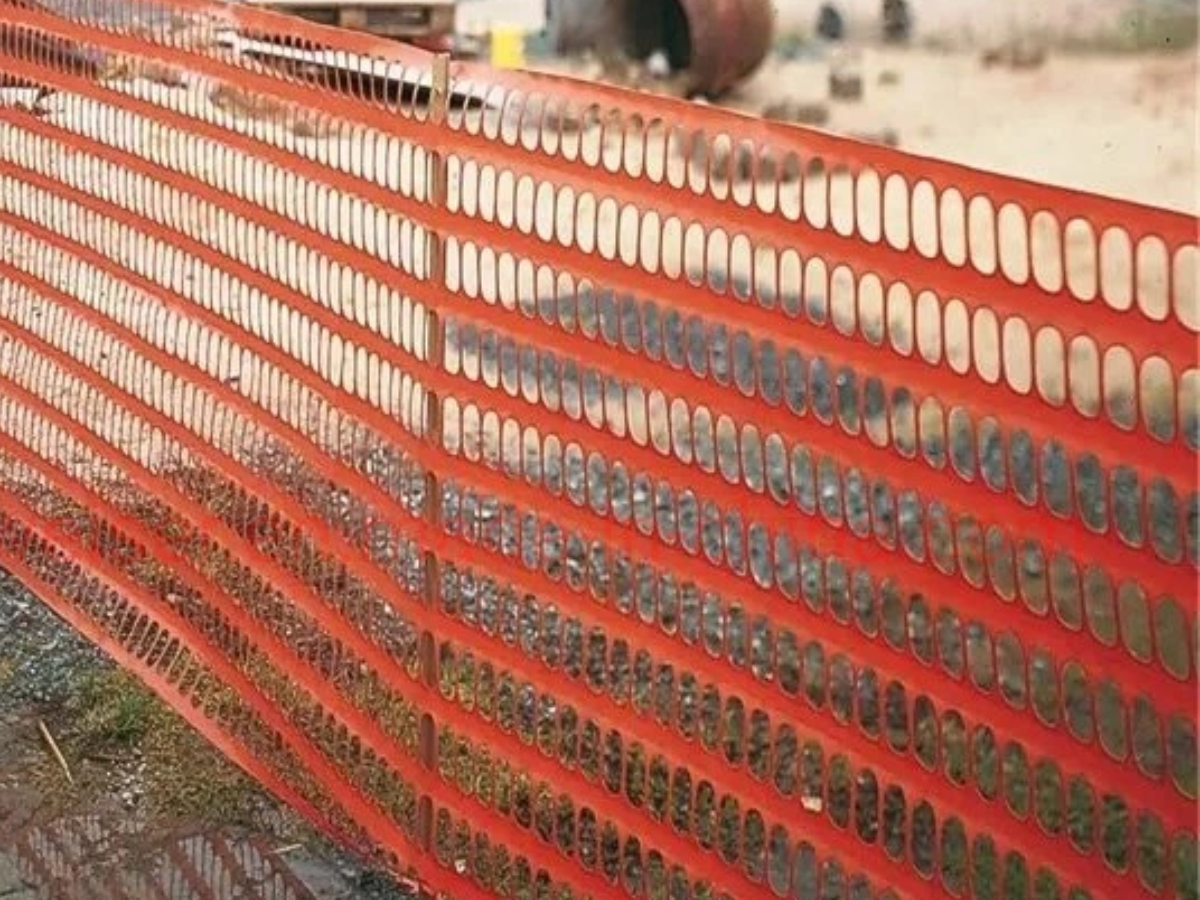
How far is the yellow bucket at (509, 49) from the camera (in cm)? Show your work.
Edge pixels: (507, 25), (507, 68)
Actual size ≈ 27.3 cm
Size in the image = 68 − 25 = 43 px
Focal length ≈ 2410 px
Depth = focal length × actual size / size in the image = 2410 × 27.3 / 43 = 1530.1 cm
